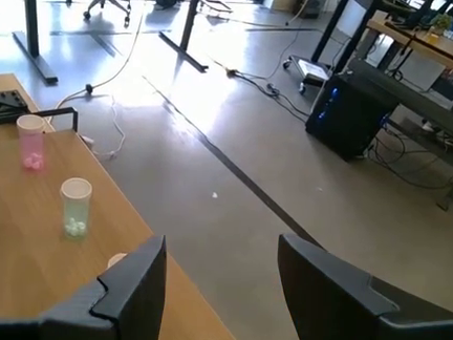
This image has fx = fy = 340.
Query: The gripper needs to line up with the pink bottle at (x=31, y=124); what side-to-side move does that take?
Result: 18.4 cm left, more or less.
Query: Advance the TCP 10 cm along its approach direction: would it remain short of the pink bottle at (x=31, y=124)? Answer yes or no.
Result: Yes.
